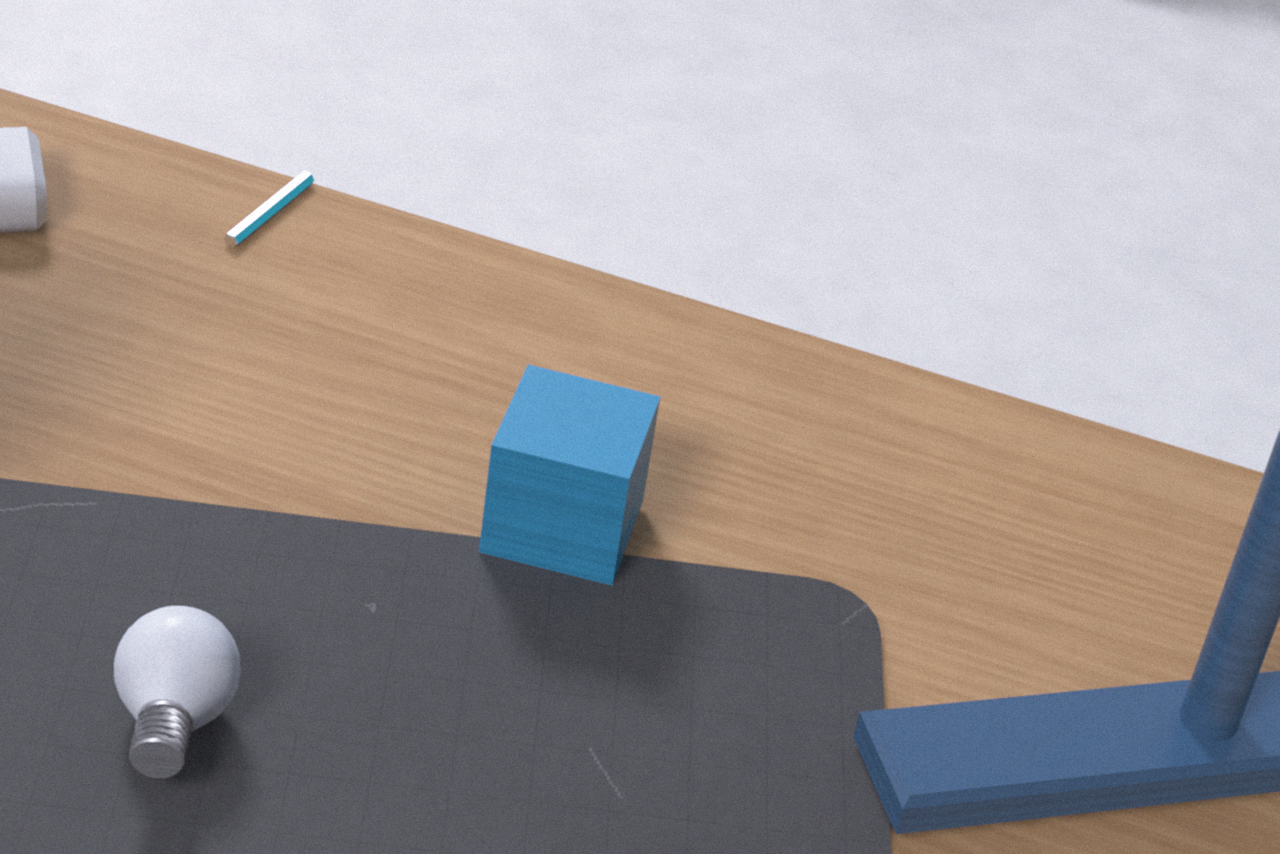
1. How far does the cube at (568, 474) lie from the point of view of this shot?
613mm.
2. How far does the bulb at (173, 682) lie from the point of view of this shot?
556mm.
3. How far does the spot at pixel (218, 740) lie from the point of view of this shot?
574mm.
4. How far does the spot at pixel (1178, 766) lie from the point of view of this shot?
589mm.
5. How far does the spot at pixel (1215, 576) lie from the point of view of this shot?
665mm.
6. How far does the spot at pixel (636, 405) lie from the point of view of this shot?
632mm.
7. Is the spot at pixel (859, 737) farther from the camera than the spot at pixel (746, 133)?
Nope.
